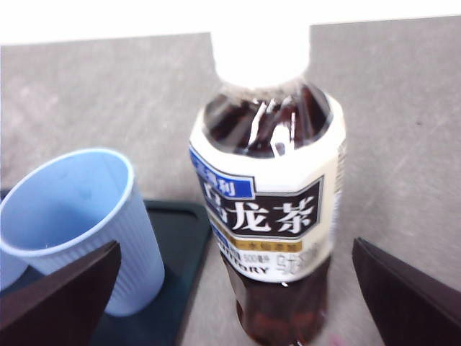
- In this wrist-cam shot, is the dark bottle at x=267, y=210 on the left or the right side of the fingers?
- right
